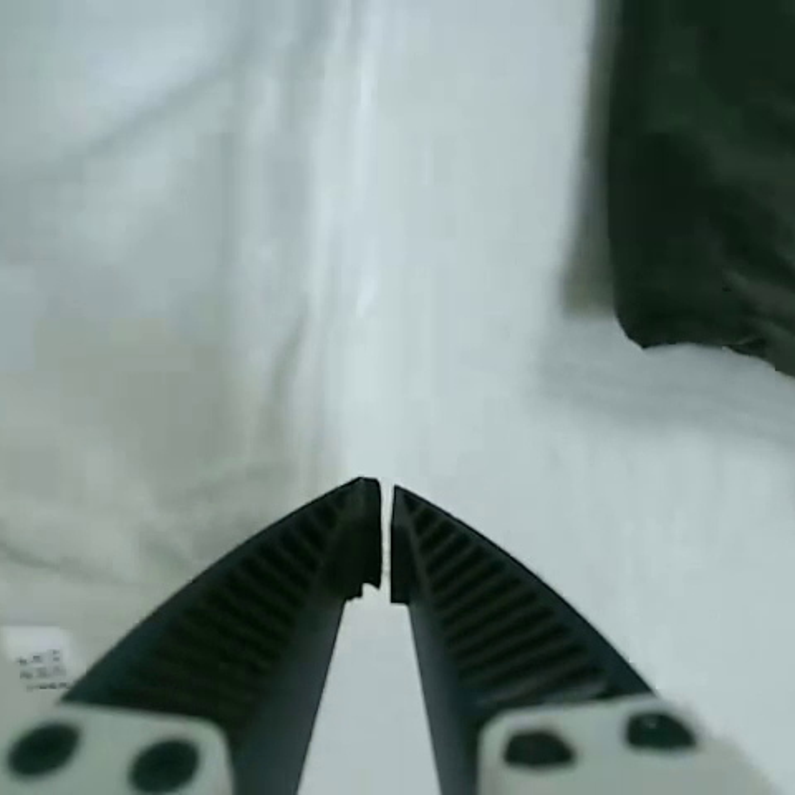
How far away does the small white label at (42, 653) sit from the point where this was shot? Answer in a sentence.
The small white label at (42, 653) is at a depth of 157 millimeters.

Not the length, the width: how wide is the small white label at (42, 653)? Answer in a sentence.
From the image, the width of the small white label at (42, 653) is estimated at 14 millimeters.

